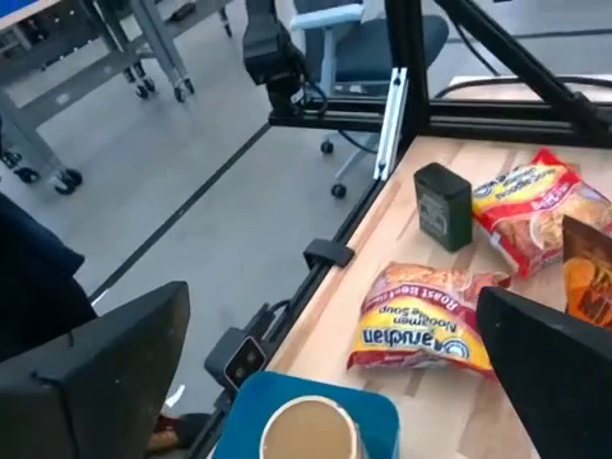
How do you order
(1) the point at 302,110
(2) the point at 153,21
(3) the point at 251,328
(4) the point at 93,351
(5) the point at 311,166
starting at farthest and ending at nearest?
(2) the point at 153,21 > (5) the point at 311,166 > (1) the point at 302,110 > (3) the point at 251,328 > (4) the point at 93,351

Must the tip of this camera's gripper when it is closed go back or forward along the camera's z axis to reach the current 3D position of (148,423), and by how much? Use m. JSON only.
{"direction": "back", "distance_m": 0.024}

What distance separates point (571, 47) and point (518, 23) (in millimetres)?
521

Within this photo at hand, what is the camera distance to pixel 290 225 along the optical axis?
181.4 centimetres

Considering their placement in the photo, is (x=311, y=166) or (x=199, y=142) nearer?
(x=311, y=166)

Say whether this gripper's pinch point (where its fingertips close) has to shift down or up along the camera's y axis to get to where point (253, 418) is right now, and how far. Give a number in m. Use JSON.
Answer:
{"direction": "down", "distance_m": 0.126}

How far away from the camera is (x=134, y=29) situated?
10.489ft

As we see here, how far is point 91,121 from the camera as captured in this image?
3356 mm

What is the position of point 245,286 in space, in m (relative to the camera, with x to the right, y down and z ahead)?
(-0.240, 0.223, 1.623)

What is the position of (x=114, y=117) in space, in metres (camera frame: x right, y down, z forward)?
(-1.550, -0.900, 3.285)

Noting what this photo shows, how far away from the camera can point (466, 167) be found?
54.1 centimetres

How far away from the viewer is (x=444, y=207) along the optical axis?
1.352 ft

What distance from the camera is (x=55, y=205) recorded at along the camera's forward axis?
249.3 cm

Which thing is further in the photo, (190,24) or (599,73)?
(190,24)

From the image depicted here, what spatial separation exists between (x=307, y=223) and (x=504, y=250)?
1399mm

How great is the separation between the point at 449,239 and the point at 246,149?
81.77 inches

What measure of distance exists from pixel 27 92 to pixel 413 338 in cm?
374.3

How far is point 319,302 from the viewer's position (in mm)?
449

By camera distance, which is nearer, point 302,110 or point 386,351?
point 386,351

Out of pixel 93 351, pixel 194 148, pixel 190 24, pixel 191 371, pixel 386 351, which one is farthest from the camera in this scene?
pixel 190 24

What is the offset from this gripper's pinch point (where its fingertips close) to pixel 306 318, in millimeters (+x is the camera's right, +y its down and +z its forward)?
(-8, 75, 331)

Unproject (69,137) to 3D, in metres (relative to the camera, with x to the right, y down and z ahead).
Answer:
(-1.885, -0.736, 3.229)

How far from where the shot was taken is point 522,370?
0.291ft

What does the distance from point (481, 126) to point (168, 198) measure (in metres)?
1.93

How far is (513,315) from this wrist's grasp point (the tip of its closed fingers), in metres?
0.04

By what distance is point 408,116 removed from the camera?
598 mm

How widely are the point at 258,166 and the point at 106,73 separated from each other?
1.68 meters
